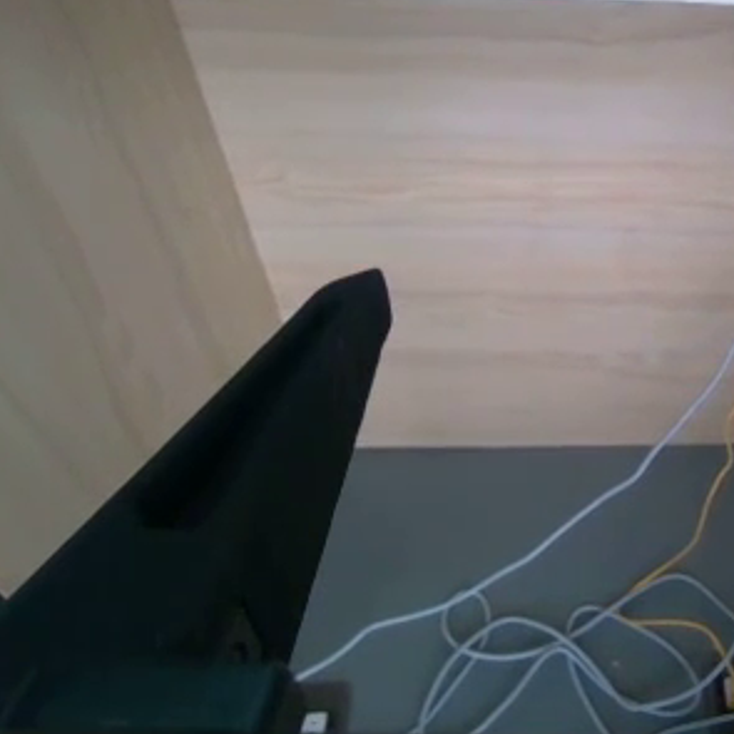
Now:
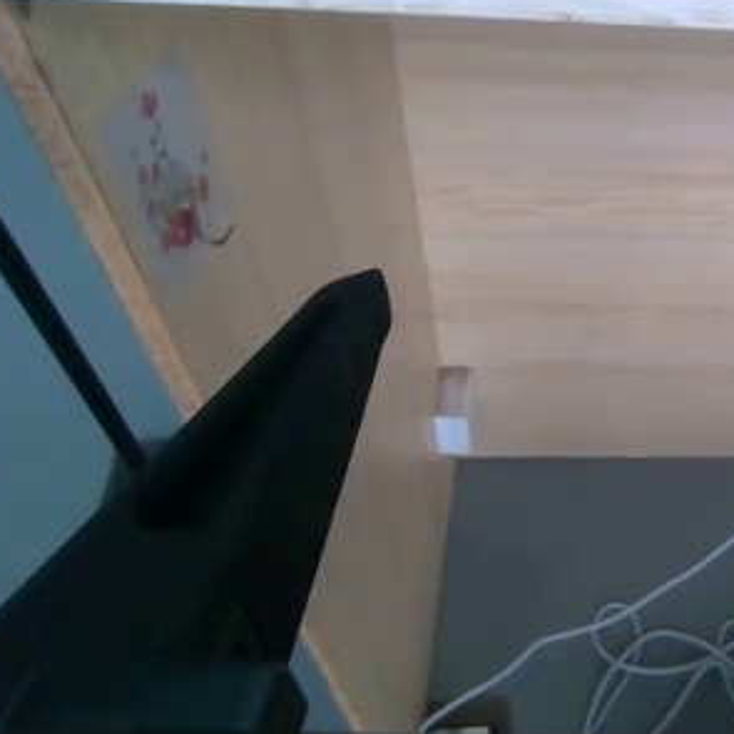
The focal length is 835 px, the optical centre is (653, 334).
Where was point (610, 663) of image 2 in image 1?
[455, 649]
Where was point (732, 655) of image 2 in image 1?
[578, 641]
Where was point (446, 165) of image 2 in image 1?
[256, 151]
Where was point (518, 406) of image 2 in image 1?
[379, 392]
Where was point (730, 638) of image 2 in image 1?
[579, 624]
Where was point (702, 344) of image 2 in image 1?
[550, 330]
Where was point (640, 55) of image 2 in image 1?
[424, 41]
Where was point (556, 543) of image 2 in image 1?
[418, 527]
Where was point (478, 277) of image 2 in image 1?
[312, 262]
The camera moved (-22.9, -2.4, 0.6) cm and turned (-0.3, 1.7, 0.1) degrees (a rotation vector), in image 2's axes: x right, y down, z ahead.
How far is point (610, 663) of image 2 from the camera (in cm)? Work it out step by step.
Match in image 1: (455, 649)
Lens distortion: small
Corrected for the turn = (455, 649) rotated by (0.3, -1.7, -0.1) degrees = (430, 647)
Parallax in x = 430 − 610 = -180 px
Pixels from centre = 430 − 653 = -223 px
Depth = (focal length × move right − pixels from centre × move ahead) ÷ parallax = (835 × (-22.9) − (-223) × 0.6) ÷ (-180) = (-19121.5 − (-133.8)) ÷ (-180) = -18987.7 ÷ (-180) = 105.5 cm
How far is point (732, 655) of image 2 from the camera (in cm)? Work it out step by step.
Match in image 1: (578, 641)
Lens distortion: small
Corrected for the turn = (578, 641) rotated by (0.3, -1.7, -0.1) degrees = (554, 637)
Parallax in x = 554 − 732 = -178 px
Pixels from centre = 554 − 653 = -99 px
Depth = (focal length × move right − pixels from centre × move ahead) ÷ parallax = (835 × (-22.9) − (-99) × 0.6) ÷ (-178) = (-19121.5 − (-59.4)) ÷ (-178) = -19062.1 ÷ (-178) = 107.1 cm
